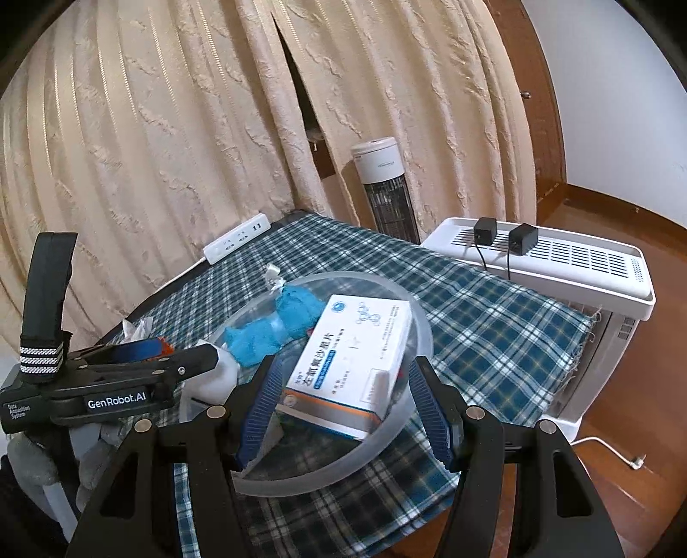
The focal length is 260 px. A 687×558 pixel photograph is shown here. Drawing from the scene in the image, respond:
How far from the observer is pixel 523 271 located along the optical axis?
15.88 inches

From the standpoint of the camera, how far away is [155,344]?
8.21 inches

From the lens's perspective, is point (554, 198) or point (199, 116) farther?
point (554, 198)

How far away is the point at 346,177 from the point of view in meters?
0.653

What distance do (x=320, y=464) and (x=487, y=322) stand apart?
6.60 inches

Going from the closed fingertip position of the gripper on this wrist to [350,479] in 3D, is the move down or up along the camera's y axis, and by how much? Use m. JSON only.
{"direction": "down", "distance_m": 0.080}

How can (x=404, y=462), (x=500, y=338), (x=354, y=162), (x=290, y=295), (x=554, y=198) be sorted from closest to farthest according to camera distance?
(x=404, y=462) → (x=500, y=338) → (x=290, y=295) → (x=354, y=162) → (x=554, y=198)

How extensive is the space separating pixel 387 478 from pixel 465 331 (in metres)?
0.127

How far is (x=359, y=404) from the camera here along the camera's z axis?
143 mm

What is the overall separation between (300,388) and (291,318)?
97 mm

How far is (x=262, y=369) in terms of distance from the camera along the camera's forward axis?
101 millimetres

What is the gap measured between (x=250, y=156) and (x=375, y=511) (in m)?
0.704

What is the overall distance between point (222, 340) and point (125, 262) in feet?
1.685

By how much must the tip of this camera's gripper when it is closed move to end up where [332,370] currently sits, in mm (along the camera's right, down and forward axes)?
(-9, 14, 34)

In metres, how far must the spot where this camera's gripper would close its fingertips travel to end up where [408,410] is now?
0.046

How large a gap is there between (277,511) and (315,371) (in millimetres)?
106

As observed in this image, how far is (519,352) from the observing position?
0.160 metres

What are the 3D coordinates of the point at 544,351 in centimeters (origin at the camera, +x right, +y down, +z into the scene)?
(14.8, 4.4, 15.1)

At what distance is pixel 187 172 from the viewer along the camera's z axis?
1.682 ft

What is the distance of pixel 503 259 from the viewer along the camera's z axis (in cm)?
44.4

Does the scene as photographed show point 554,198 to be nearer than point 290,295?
No

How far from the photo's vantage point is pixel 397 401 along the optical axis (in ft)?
0.460

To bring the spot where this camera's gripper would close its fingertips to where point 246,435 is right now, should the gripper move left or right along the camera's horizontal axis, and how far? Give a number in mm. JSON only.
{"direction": "left", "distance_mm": 32}

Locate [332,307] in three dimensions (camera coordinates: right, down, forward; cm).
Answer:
(-0.8, 1.3, 19.8)

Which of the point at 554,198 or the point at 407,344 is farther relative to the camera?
the point at 554,198

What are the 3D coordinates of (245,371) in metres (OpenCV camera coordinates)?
(-0.097, 0.079, 0.239)

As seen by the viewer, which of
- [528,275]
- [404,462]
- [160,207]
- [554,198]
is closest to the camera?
[404,462]
